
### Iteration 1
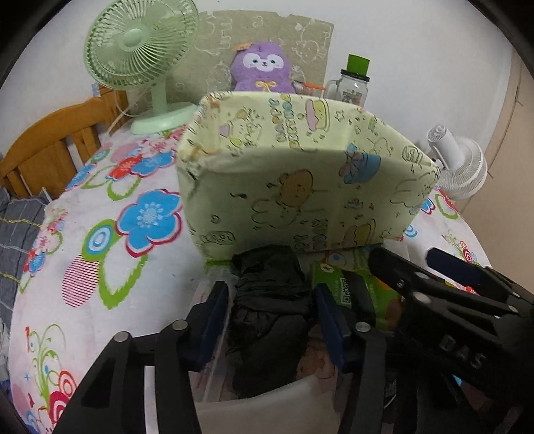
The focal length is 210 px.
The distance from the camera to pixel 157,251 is 17 cm.
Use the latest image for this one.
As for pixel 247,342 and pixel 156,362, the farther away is pixel 247,342.
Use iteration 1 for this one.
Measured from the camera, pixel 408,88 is 44 cm away.

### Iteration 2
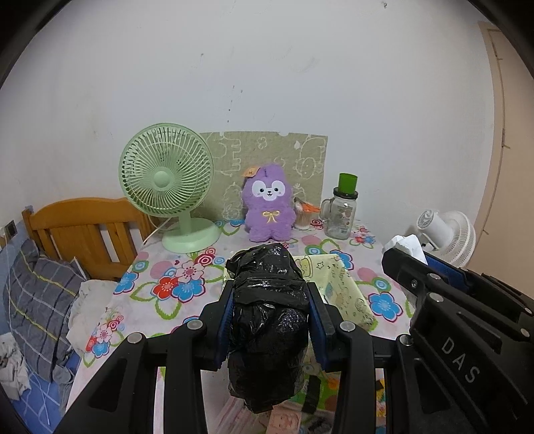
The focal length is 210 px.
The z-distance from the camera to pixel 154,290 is 38 cm.
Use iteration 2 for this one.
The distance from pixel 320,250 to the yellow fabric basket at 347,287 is 24 cm.

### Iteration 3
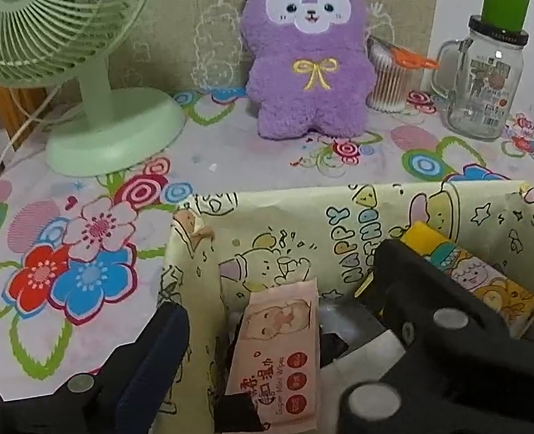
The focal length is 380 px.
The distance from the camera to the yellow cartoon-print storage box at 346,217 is 18 cm.
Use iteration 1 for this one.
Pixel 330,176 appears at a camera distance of 11 cm.

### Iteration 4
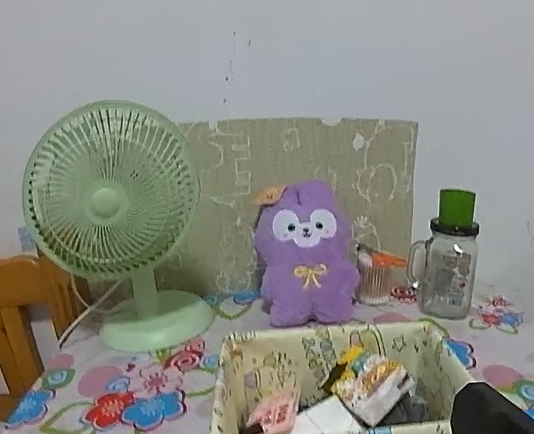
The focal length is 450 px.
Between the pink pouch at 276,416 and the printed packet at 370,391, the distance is 8 cm.

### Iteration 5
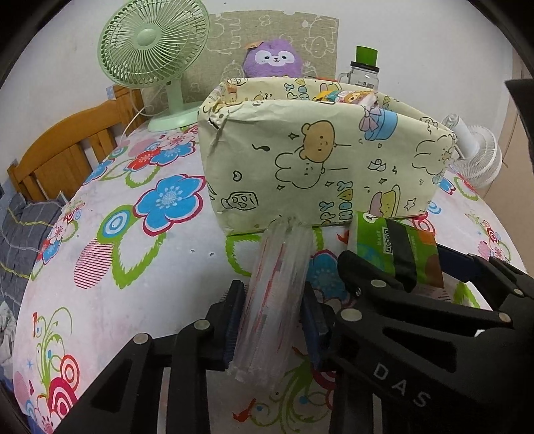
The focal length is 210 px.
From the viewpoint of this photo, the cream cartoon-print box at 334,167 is 11 cm away.
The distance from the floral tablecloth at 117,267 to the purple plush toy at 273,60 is 48 cm.
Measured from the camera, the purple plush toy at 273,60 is 34 cm away.

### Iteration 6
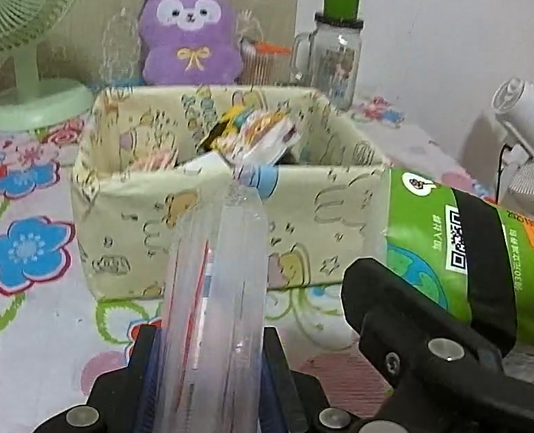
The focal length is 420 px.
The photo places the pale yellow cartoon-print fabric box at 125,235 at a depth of 23 cm.
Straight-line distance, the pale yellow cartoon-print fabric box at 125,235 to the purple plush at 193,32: 40 cm.
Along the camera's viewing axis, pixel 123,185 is 21 cm out.
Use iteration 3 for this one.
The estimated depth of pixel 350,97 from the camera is 37 cm.
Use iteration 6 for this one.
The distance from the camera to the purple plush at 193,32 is 53 cm.
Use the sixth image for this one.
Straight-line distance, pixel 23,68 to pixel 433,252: 57 cm.
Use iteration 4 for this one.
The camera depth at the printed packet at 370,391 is 32 cm.
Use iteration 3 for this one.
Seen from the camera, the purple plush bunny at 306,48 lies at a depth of 35 cm.
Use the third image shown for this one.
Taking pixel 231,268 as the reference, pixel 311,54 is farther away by 15 cm.
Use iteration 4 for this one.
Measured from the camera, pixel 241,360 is 39 cm away.
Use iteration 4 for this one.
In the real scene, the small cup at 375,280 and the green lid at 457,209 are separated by 17 cm, point to point.
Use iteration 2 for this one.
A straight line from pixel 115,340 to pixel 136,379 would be 35 cm long.
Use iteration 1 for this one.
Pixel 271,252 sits 13 cm from the camera.
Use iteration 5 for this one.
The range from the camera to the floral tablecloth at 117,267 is 14 cm.
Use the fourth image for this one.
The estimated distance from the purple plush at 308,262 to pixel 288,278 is 3 cm.
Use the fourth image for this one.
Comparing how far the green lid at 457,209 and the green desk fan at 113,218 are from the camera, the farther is the green lid.
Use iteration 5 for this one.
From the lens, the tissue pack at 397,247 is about 12 cm away.
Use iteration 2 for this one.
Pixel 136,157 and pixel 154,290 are 28 cm apart.
